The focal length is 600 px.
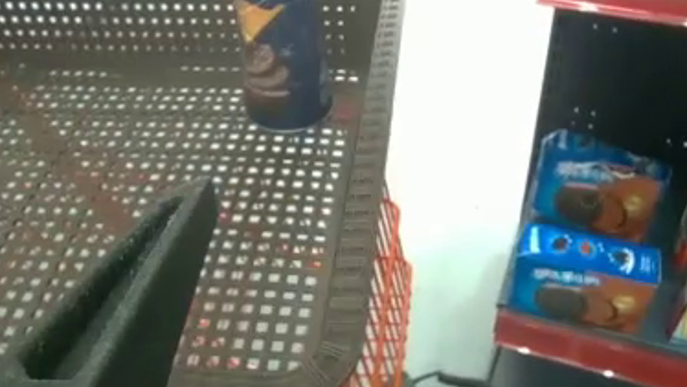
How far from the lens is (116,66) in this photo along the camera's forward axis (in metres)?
0.52

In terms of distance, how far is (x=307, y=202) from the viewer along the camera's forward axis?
1.288 feet

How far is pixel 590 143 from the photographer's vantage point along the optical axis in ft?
2.23

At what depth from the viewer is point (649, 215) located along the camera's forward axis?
25.89 inches

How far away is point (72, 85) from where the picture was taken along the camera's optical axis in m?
0.51

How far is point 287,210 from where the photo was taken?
1.276ft

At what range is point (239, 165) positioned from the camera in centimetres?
42.4

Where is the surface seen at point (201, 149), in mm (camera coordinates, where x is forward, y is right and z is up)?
(442, -100, 30)

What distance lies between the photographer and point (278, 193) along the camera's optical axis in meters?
0.40

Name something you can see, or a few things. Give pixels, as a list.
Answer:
- brown mesh cart basket [364, 120]
